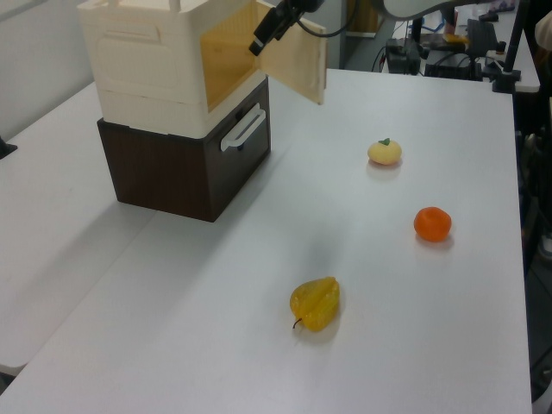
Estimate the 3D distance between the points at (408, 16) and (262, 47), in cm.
27.3
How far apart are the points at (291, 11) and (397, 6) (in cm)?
20.1
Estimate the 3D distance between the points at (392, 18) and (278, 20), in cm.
18.9
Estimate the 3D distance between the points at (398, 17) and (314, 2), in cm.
16.1
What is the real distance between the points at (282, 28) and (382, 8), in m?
0.203
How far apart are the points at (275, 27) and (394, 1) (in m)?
0.212
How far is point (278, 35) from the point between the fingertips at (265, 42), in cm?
4.0
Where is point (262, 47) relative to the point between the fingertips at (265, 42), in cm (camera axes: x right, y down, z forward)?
-0.4, 2.2, -4.7
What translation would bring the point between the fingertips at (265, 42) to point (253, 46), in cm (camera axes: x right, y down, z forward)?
-2.0, 2.1, -4.7
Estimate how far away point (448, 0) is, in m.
0.753
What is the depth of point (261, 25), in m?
0.883
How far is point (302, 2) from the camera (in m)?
0.864
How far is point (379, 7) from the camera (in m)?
0.773
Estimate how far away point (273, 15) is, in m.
0.865
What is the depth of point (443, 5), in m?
0.761
